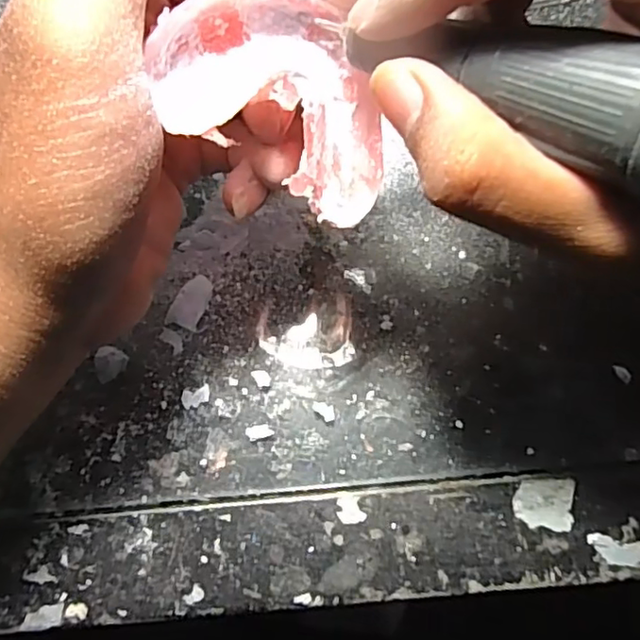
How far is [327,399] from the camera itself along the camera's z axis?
0.728 ft

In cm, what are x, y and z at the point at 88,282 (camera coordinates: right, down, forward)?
(-5.2, -0.9, 12.8)

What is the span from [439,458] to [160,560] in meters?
0.101

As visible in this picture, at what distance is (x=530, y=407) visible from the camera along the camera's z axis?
0.728 feet

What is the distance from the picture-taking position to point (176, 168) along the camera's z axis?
17.6cm

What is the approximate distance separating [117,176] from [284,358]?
122 millimetres

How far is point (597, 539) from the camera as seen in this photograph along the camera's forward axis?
214 mm

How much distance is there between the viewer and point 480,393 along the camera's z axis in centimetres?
22.2

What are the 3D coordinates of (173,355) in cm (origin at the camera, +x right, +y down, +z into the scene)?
(-5.6, 1.2, 22.5)

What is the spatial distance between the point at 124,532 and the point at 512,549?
0.429 feet

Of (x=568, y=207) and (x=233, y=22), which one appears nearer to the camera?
(x=568, y=207)

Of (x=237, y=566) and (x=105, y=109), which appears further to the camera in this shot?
(x=237, y=566)

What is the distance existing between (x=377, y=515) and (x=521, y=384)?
0.070 m

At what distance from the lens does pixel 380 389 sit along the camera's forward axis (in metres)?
0.223

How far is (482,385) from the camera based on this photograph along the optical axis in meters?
0.223

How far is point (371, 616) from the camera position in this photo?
1.392ft

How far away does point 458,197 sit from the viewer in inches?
4.41

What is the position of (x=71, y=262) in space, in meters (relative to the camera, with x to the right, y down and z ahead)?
(-0.052, -0.012, 0.118)

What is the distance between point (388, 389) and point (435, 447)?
25 millimetres

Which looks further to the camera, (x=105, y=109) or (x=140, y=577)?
(x=140, y=577)

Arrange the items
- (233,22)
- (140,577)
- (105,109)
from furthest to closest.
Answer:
(140,577), (233,22), (105,109)

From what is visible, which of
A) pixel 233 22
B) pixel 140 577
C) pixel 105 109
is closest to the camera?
pixel 105 109

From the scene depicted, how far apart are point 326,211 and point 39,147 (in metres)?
0.068
